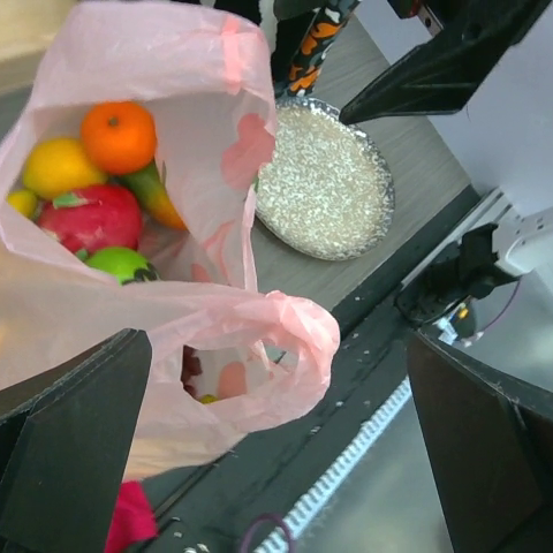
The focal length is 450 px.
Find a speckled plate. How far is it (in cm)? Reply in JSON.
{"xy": [326, 189], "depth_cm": 68.4}
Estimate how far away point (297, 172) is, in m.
0.668
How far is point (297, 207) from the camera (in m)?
0.648
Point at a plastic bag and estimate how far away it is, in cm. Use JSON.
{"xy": [194, 62], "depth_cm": 28.9}
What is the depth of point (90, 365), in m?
0.110
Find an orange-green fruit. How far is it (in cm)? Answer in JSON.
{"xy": [144, 183], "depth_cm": 49.3}
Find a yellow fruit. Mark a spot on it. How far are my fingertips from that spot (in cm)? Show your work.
Where the fingertips would meet: at (275, 334), depth ≈ 14.9 cm
Yellow fruit: at (58, 167), depth ≈ 45.3 cm
Ahead = object depth − fingertip depth = 45.3 − 14.9 = 30.4 cm
Right of the fingertips ≈ -22.6 cm
Down from the fingertips ≈ -13.1 cm
Straight-line distance = √(ahead² + right² + down²) = √(30.4² + (-22.6)² + (-13.1)²) = 40.1 cm
